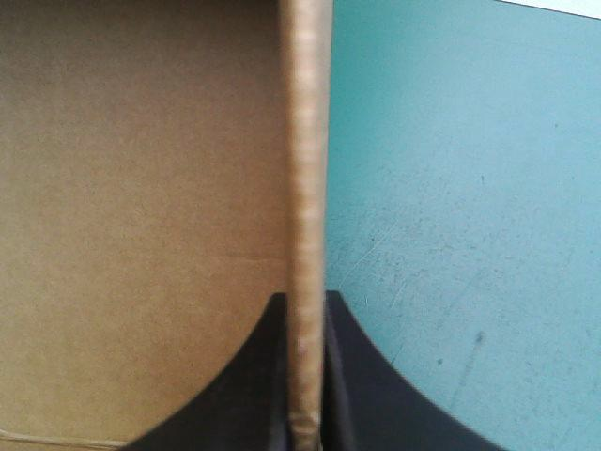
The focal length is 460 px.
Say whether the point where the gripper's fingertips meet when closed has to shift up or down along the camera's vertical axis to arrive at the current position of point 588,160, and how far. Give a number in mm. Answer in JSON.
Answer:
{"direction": "up", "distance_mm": 72}

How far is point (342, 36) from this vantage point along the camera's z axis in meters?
0.535

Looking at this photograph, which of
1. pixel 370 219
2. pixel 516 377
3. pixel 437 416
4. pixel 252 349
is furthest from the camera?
pixel 370 219

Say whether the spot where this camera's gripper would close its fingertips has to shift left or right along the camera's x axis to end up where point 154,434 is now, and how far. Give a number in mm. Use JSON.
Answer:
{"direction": "left", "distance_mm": 21}

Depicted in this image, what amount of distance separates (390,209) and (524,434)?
0.207 metres

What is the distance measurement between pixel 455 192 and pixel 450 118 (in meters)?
0.082

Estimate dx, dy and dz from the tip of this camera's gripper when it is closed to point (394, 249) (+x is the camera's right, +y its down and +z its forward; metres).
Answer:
(0.085, 0.010, 0.302)

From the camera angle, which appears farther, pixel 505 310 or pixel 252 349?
pixel 505 310

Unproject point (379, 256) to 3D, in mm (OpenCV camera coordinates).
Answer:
(73, 48, 423)

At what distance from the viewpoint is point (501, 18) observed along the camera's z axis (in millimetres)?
508

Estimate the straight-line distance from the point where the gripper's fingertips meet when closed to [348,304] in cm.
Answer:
29.6

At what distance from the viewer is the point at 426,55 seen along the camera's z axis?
50.5 cm

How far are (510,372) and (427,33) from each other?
13.97 inches

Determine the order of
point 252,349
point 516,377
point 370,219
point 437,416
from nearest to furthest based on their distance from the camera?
point 437,416 < point 252,349 < point 516,377 < point 370,219

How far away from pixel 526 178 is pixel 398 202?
11.7 centimetres

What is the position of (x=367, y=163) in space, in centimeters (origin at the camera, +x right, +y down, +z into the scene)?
(6.8, -4.1, 46.4)

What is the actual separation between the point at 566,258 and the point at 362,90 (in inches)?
10.00

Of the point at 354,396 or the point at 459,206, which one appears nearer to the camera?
the point at 354,396

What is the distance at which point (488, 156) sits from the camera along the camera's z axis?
44.6cm

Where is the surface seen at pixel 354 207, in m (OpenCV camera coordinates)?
(0.053, 0.003, 0.447)

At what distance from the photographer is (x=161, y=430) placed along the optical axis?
2.48 inches

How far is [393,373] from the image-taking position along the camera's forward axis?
8.3 centimetres

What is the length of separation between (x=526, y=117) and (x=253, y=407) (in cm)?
46.2

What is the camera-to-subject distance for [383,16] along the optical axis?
1.761ft

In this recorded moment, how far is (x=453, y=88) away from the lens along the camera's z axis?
0.483 m

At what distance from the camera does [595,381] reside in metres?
0.356
